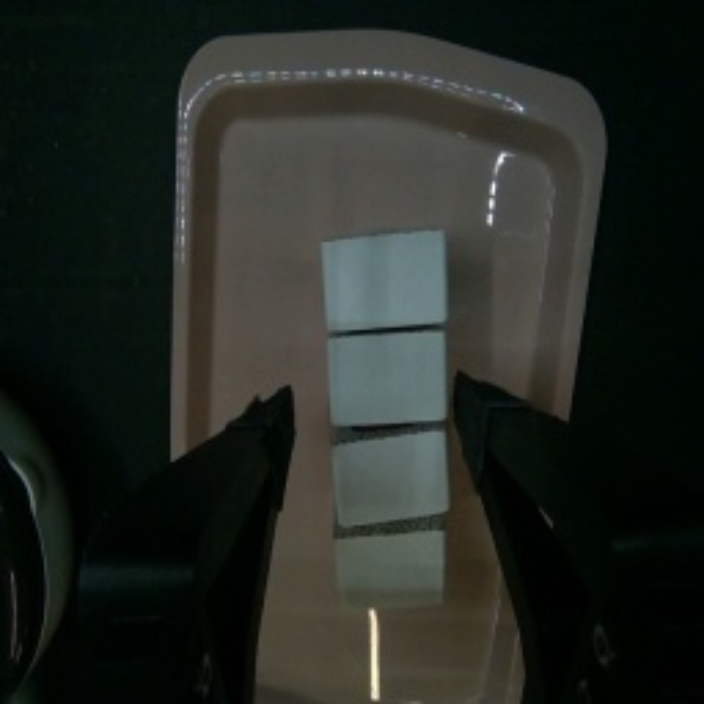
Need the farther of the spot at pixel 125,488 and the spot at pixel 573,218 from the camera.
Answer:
The spot at pixel 125,488
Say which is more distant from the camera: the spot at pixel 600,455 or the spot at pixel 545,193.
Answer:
The spot at pixel 545,193
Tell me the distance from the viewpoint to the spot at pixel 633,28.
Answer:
0.156 m
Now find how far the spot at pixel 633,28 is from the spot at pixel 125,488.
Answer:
0.251 m
